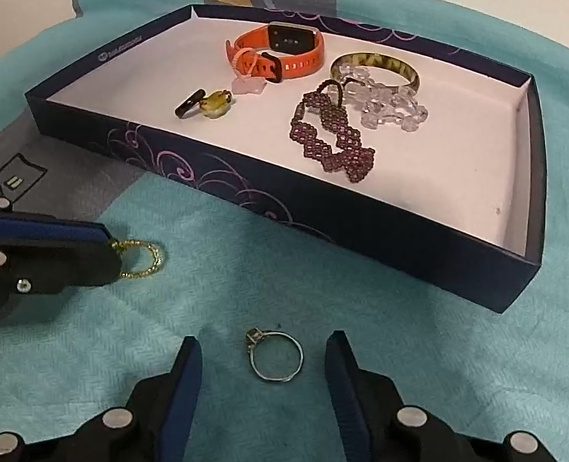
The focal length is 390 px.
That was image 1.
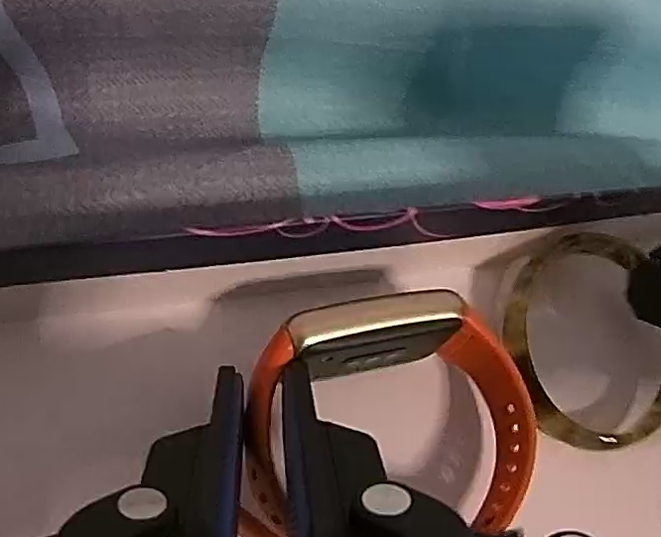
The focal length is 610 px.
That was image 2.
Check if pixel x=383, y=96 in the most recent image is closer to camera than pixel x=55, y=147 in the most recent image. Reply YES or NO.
NO
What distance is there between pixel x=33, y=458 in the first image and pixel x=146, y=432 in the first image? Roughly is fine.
around 3 centimeters
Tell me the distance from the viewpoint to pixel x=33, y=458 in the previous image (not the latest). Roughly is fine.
around 6 centimeters
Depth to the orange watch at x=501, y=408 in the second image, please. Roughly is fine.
around 14 centimeters
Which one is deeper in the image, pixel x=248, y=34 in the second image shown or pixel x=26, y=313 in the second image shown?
pixel x=248, y=34 in the second image shown
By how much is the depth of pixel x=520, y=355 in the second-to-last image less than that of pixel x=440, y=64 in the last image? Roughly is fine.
8 centimeters
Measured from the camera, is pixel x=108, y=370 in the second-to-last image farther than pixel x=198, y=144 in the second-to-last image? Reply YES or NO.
NO
